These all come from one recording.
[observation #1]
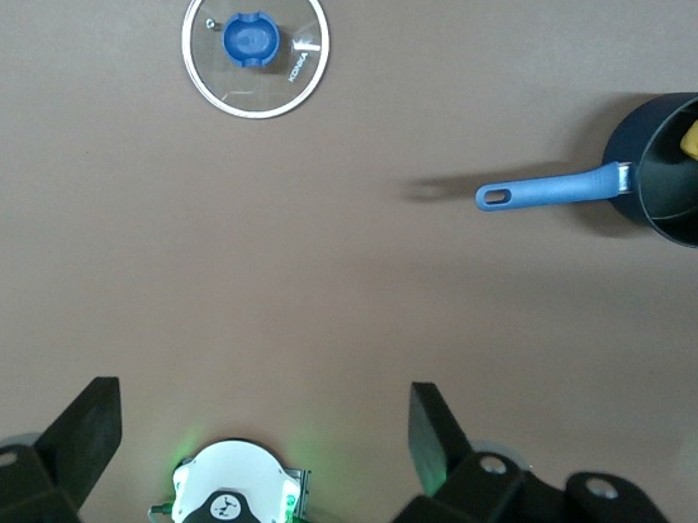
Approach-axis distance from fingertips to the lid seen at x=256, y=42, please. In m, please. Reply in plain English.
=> Along the tool axis, the lid seen at x=256, y=42 sits beyond the tool tip by 0.38 m.
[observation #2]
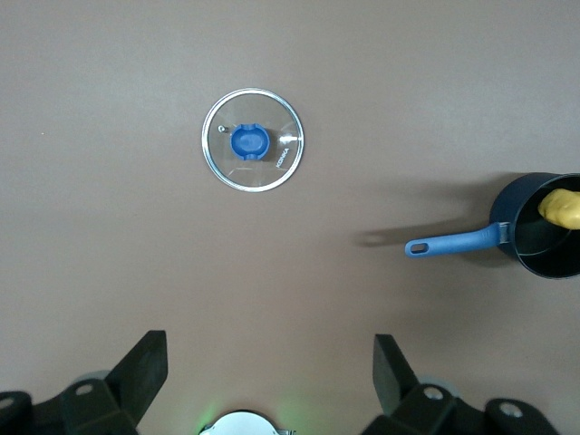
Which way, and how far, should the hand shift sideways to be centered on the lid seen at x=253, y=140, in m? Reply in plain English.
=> The horizontal offset in the image from the tool tip to the lid seen at x=253, y=140 is 0.05 m left.
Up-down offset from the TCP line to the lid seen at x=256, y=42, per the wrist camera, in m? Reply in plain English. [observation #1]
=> The up/down move of the end effector in its own frame that lines it up with the lid seen at x=256, y=42 is 0.23 m up.
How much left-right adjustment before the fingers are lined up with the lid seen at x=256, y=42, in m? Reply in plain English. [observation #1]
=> Compared with the fingertips, the lid seen at x=256, y=42 sits off to the side by 0.03 m left.
